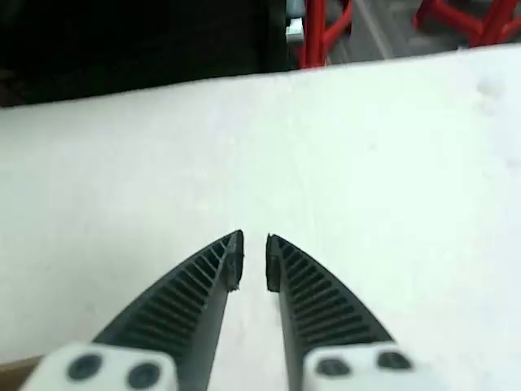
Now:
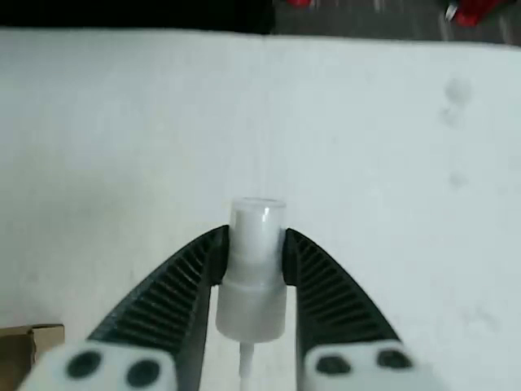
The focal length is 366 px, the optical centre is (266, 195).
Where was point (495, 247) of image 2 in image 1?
out of view
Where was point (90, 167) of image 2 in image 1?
[141, 226]
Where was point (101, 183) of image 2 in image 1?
[151, 239]
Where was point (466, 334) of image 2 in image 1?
out of view
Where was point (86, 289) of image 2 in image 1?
hidden
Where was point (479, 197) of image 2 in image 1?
out of view
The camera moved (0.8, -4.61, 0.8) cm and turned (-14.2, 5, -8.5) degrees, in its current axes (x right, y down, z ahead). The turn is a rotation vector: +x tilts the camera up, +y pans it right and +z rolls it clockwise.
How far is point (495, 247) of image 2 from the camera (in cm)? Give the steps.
Match in image 1: out of view, so can't triangulate
Depth ≈ 31.8 cm
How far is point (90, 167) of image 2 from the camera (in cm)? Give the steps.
Match in image 1: (141, 226)
Lens distortion: small
Corrected for the turn = (141, 226) rotated by (14.2, -5, 8.5) degrees = (105, 112)
Parallax in y = 112 − 167 = -55 px
Pixels from centre = 112 − 195 = -83 px
Depth = (focal length × move down − pixels from centre × move ahead) ÷ parallax = (366 × (-4.61) − (-83) × 0.8) ÷ (-55) = (-1687.26 − (-66.4)) ÷ (-55) = -1620.86 ÷ (-55) = 29.5 cm
